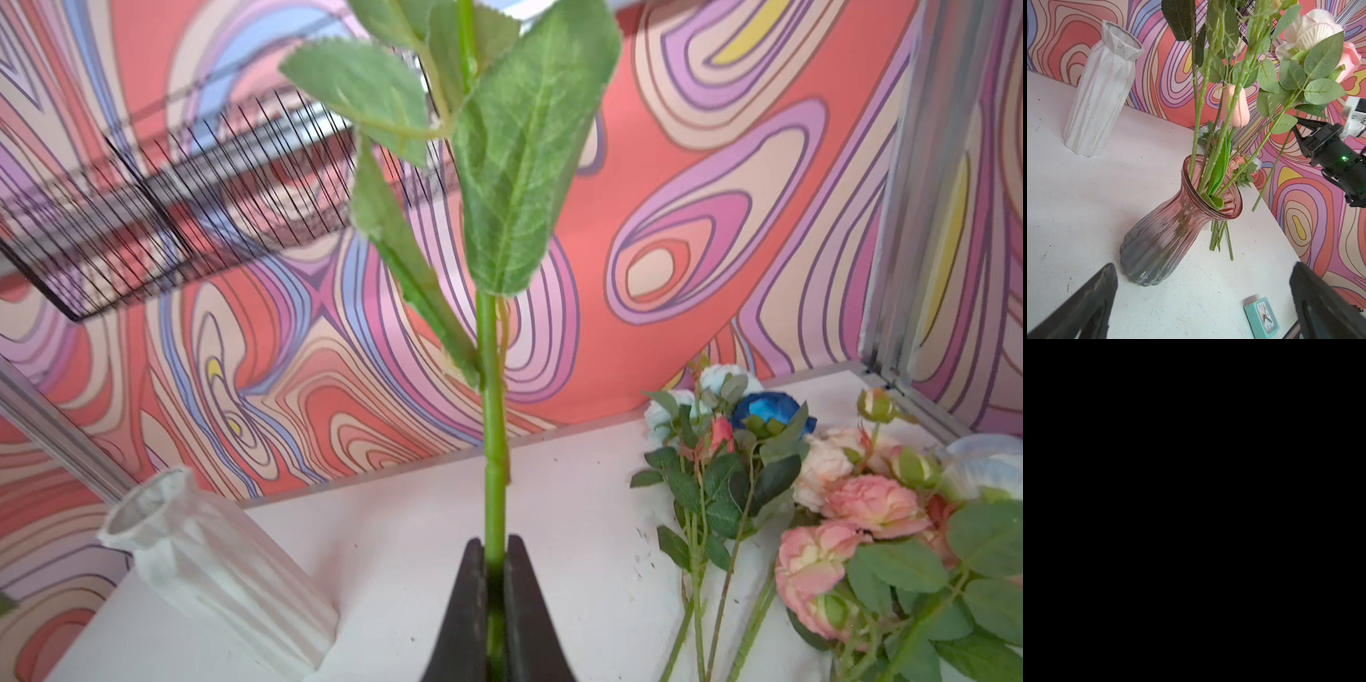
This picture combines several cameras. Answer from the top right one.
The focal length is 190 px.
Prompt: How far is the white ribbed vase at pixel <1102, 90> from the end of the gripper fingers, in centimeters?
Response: About 34.5 centimeters from the white ribbed vase at pixel <1102, 90>.

